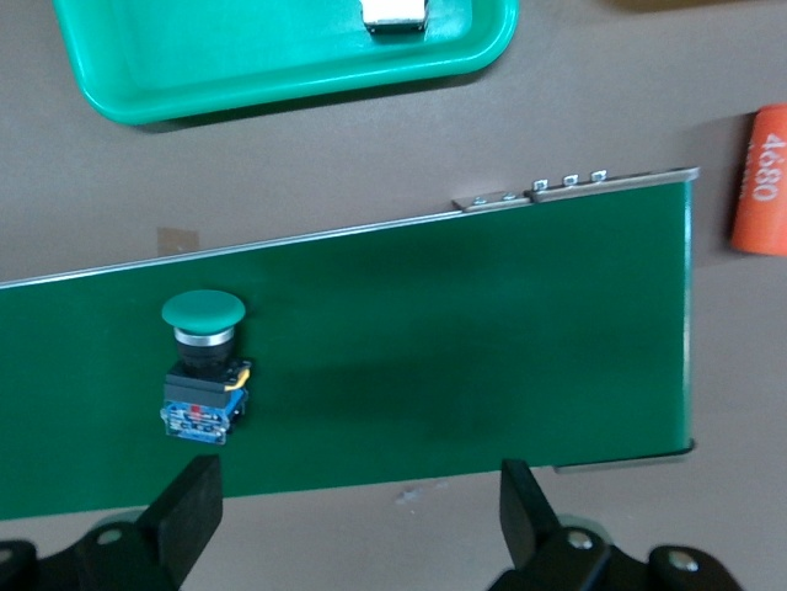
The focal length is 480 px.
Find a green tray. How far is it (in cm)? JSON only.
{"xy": [151, 60], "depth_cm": 29.0}
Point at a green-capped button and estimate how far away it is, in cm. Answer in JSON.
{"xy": [201, 310], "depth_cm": 24.7}
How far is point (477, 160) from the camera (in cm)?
29.6
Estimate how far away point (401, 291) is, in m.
0.25
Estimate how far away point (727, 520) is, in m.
0.36
